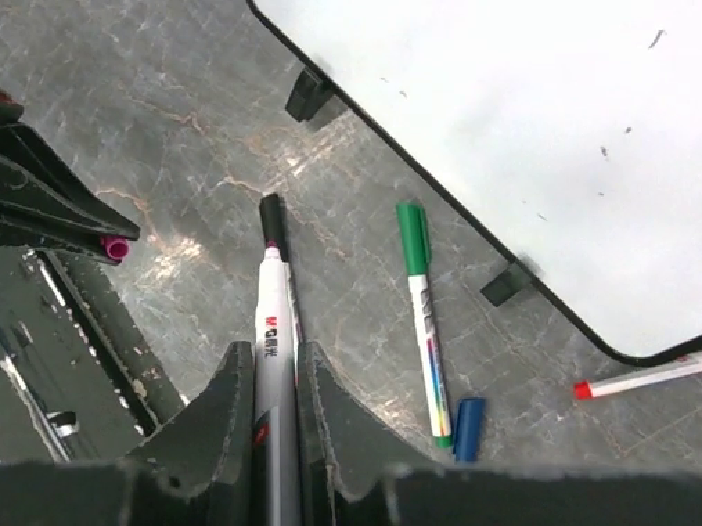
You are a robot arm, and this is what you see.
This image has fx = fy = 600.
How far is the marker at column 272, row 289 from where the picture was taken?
Roughly 16.7 centimetres.
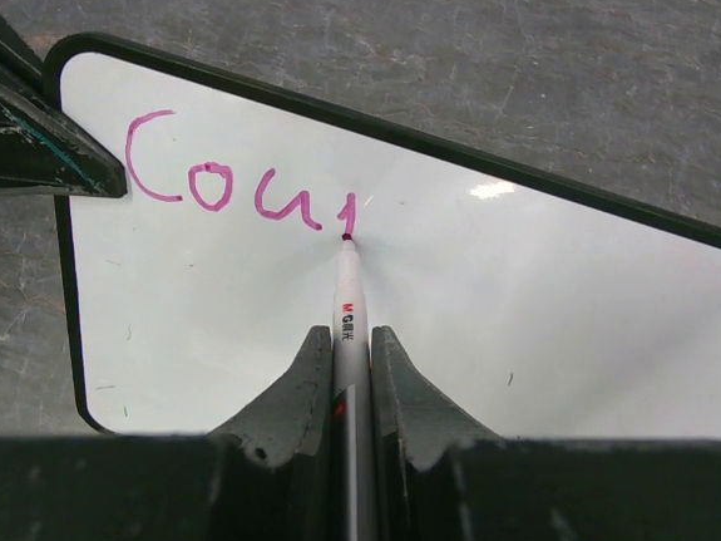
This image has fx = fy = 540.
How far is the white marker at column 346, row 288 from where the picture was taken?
Roughly 16.2 centimetres.
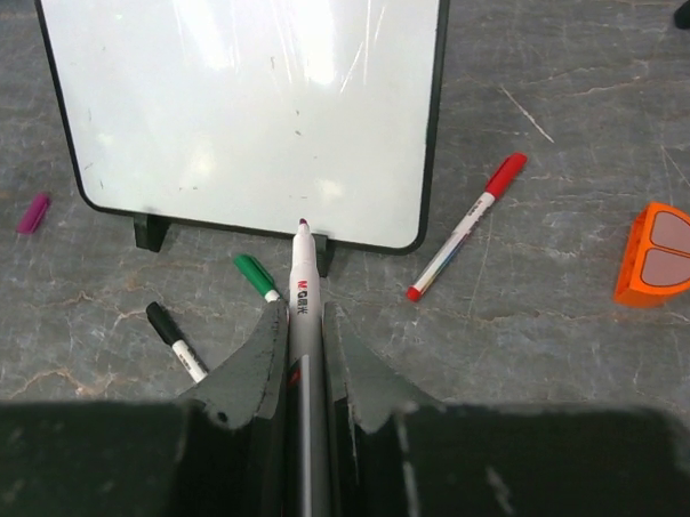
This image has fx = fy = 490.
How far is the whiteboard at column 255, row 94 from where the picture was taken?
Roughly 33.1 centimetres.
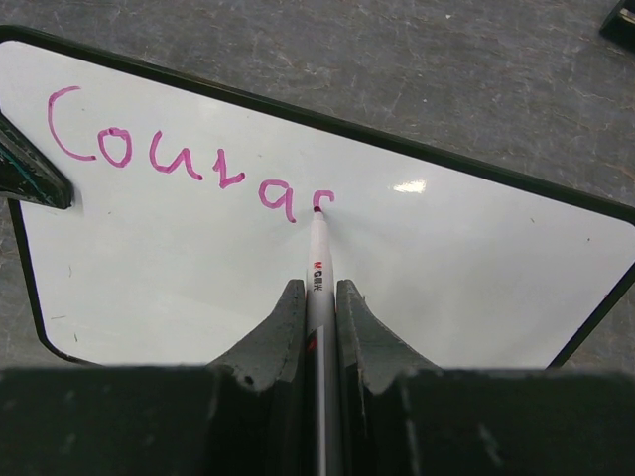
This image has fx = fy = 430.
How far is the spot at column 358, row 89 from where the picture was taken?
Roughly 37.8 centimetres.
